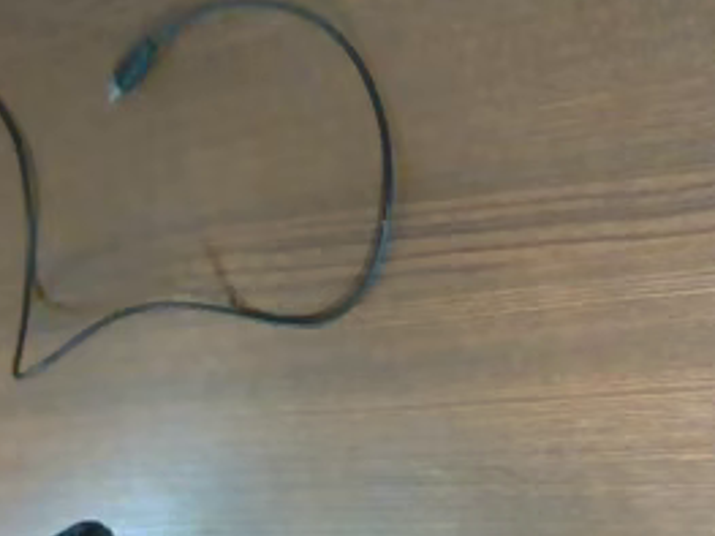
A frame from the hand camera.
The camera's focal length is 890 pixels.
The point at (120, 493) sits 55.5 cm from the camera.
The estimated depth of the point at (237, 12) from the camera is 48.7 cm.
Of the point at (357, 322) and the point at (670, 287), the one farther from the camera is the point at (357, 322).
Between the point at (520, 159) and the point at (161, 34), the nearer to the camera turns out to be the point at (520, 159).
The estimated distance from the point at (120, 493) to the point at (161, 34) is 27.6 cm.
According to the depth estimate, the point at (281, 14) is 47.5 cm from the camera.
